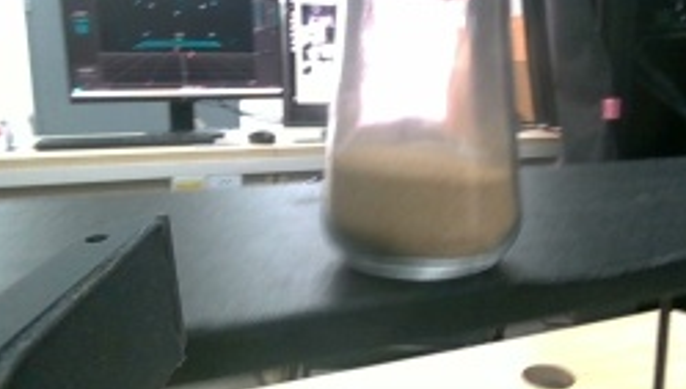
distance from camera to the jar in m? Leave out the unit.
0.18

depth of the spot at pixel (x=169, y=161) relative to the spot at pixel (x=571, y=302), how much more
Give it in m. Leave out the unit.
1.30

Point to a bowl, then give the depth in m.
Not in this picture.

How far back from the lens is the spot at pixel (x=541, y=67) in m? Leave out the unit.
1.89

